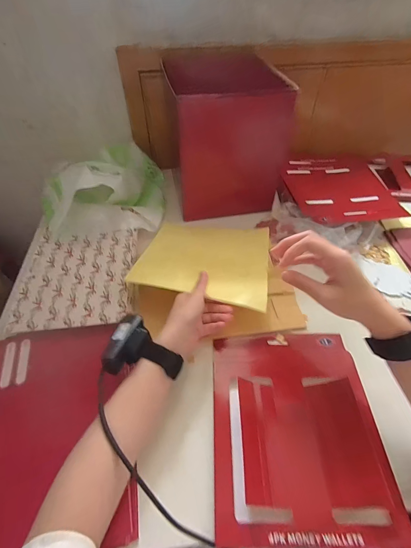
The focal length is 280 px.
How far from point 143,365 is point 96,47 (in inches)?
25.00

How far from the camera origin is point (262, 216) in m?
0.585

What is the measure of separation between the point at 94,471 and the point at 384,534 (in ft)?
0.938

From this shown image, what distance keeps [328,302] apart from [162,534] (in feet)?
0.983

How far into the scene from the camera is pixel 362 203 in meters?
0.580

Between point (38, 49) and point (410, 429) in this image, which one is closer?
point (410, 429)

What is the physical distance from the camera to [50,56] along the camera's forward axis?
1.848 ft

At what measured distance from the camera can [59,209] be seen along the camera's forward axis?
20.21 inches

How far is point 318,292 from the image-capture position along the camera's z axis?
0.980 feet

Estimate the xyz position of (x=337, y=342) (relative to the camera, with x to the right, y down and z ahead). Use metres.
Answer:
(0.198, 0.103, 0.417)

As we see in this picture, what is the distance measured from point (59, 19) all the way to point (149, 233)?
0.438 meters

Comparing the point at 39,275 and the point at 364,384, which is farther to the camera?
the point at 39,275

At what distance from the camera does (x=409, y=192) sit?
2.162ft

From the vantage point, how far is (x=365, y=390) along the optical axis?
363 millimetres

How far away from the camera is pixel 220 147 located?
54.5cm

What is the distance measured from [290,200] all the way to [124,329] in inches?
17.69

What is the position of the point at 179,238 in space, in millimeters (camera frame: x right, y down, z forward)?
(-49, -68, 534)

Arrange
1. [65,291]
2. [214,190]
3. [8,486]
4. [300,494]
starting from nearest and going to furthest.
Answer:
[300,494]
[8,486]
[65,291]
[214,190]

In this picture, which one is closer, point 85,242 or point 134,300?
point 134,300

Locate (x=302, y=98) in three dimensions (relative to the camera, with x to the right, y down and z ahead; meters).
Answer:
(0.286, -0.519, 0.825)

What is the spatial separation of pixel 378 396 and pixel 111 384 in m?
0.331

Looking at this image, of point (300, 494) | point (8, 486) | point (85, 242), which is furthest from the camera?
point (85, 242)

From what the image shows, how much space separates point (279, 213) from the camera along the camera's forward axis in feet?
1.891
